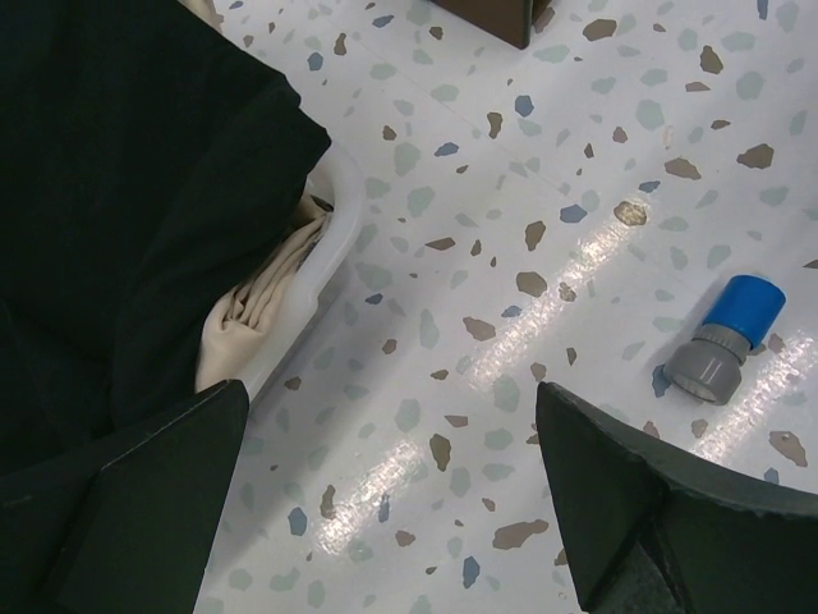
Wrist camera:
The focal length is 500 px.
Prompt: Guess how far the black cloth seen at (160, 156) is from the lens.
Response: 20.4 centimeters

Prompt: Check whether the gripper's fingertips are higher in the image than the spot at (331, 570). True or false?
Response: true

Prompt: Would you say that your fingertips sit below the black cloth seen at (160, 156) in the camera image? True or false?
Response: true

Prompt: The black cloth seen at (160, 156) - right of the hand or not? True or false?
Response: false

